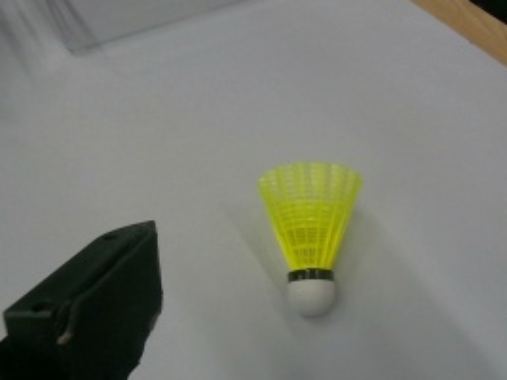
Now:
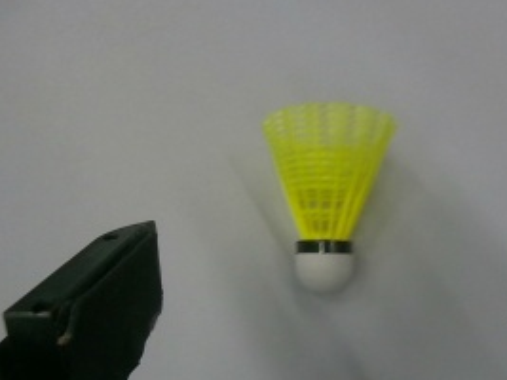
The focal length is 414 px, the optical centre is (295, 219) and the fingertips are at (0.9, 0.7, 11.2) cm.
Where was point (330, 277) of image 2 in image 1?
[317, 299]
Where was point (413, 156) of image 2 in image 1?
[377, 208]
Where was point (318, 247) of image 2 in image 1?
[305, 275]
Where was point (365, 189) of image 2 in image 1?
[341, 228]
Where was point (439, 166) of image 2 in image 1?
[400, 214]
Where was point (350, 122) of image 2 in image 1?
[327, 176]
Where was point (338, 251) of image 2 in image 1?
[323, 278]
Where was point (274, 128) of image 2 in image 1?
[268, 183]
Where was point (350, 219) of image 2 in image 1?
[331, 252]
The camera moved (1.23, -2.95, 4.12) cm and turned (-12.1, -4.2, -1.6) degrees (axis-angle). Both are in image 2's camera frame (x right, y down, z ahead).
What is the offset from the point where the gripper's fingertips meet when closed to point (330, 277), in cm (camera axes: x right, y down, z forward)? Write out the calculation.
In image 1: (317, 299)
Lens distortion: small
Corrected for the turn = (317, 299) rotated by (12.1, 4.2, 1.6) degrees = (346, 212)
Parallax in y = 212 - 277 = -65 px
Pixels from centre = 212 - 219 = -7 px
Depth = (focal length · move down - pixels from centre · move ahead) / parallax = (414 · (-2.95) - (-7) · 4.12) / (-65) = (-1221.3 - (-28.84)) / (-65) = -1192.46 / (-65) = 18.3 cm
Right of the camera = (x - centre x) · depth / focal length = (330 - 295) · 18.3 / 414 = 1.5 cm
Down from the camera = (y - centre y) · depth / focal length = (277 - 219) · 18.3 / 414 = 2.6 cm
Offset = (right, down, depth) - fingertips = (1.5, 2.6, 18.3) - (0.9, 0.7, 11.2) = (0.6, 1.9, 7.1) cm
Between the fingers? no
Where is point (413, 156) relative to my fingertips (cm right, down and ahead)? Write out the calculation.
In image 1: (377, 208)
Lens distortion: small
Corrected for the turn = (377, 208) rotated by (12.1, 4.2, 1.6) degrees = (414, 121)
Parallax in y = 121 - 156 = -35 px
Pixels from centre = 121 - 219 = -98 px
Depth = (focal length · move down - pixels from centre · move ahead) / parallax = (414 · (-2.95) - (-98) · 4.12) / (-35) = (-1221.3 - (-403.76)) / (-35) = -817.54 / (-35) = 23.4 cm
Right of the camera = (x - centre x) · depth / focal length = (413 - 295) · 23.4 / 414 = 6.7 cm
Down from the camera = (y - centre y) · depth / focal length = (156 - 219) · 23.4 / 414 = -3.6 cm
Offset = (right, down, depth) - fingertips = (6.7, -3.6, 23.4) - (0.9, 0.7, 11.2) = (5.8, -4.3, 12.2) cm
Between the fingers? no
